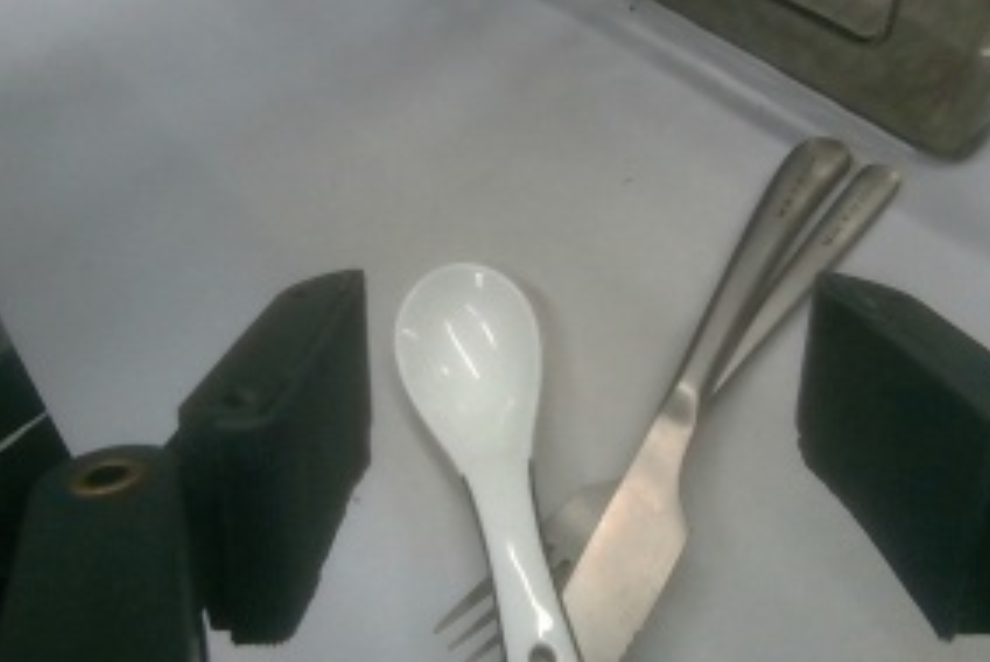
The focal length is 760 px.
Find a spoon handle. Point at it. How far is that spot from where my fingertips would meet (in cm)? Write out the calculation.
Where the fingertips would meet: at (576, 315), depth: about 11.2 cm
Spoon handle: at (536, 621), depth: about 16.6 cm
Ahead = object depth - fingertip depth = 16.6 - 11.2 = 5.4 cm
Right of the fingertips: about -0.4 cm
Down from the fingertips: about 7.0 cm
Total distance = sqrt(ahead^2 + right^2 + down^2) = sqrt(5.4^2 + (-0.4)^2 + 7.0^2) = 8.8 cm
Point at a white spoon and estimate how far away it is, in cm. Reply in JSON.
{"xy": [470, 348], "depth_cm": 22.4}
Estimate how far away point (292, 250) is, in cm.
27.1
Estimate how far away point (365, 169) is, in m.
0.284
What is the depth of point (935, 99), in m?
0.224
